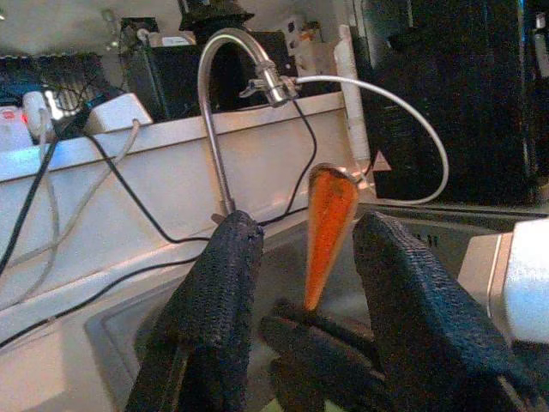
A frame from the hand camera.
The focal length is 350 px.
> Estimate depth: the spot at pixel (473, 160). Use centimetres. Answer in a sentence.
From the lens, the spot at pixel (473, 160) is about 54.8 cm away.
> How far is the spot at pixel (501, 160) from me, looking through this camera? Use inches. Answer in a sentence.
The camera sees the spot at pixel (501, 160) at a depth of 20.4 in.
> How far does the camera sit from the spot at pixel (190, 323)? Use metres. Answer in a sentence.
The range from the camera to the spot at pixel (190, 323) is 0.063 m.
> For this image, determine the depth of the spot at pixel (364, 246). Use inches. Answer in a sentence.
From the lens, the spot at pixel (364, 246) is about 3.9 in away.
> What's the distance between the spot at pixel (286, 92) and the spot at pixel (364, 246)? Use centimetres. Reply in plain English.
Straight-line distance, the spot at pixel (286, 92) to the spot at pixel (364, 246): 36.6 cm.
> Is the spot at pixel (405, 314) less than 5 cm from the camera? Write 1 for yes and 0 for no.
0
